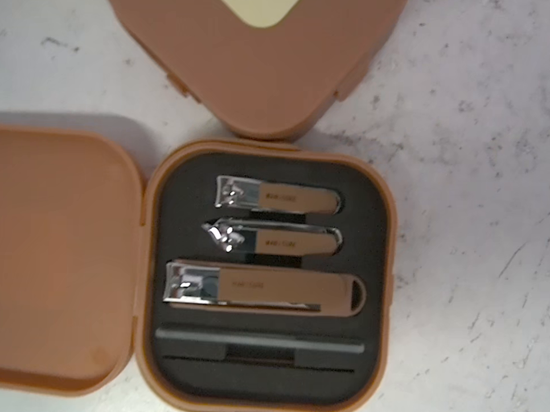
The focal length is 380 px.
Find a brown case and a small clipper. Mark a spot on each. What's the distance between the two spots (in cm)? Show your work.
Brown case: pixel (23, 248), depth ≈ 17.1 cm
Small clipper: pixel (251, 194), depth ≈ 16.6 cm
Difference across the image ≈ 10.5 cm
Depth difference = 17.1 − 16.6 = 0.5 cm
Straight-line distance = √(difference across the image² + depth difference²) = √(10.5² + 0.5²) = 10.5 cm
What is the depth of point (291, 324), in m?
0.170
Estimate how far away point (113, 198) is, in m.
0.170
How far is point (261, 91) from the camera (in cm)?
15.5
